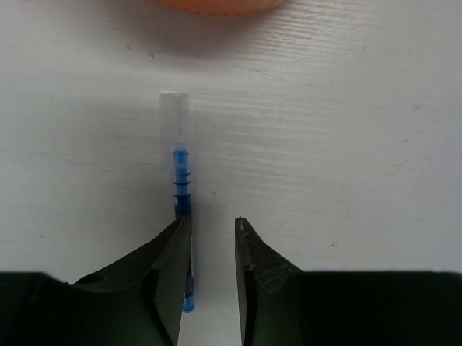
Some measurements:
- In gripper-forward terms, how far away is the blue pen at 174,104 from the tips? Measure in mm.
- 58 millimeters
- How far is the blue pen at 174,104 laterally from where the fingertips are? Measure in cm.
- left: 2.1 centimeters
